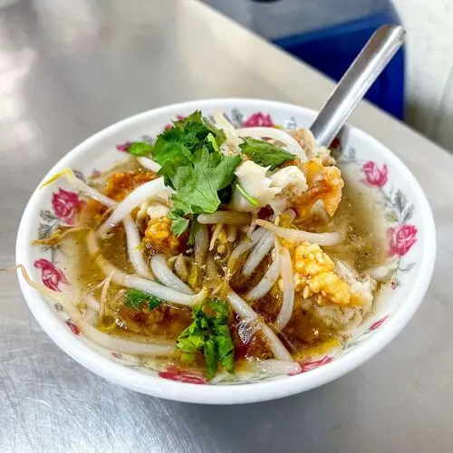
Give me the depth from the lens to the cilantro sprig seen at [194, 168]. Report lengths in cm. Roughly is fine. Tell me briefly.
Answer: 31 cm.
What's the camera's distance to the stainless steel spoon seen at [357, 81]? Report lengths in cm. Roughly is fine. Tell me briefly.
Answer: 37 cm, roughly.
